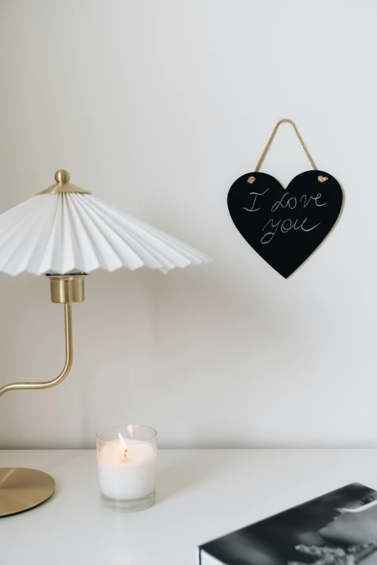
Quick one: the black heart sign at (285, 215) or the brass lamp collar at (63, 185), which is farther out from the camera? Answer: black heart sign
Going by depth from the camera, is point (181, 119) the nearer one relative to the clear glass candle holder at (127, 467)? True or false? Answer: false
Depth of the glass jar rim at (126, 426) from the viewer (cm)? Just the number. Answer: 108.8
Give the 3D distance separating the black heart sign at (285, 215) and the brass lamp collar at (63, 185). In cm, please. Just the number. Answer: 34.6
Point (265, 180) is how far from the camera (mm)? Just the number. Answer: 1199
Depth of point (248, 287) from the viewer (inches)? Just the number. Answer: 47.8
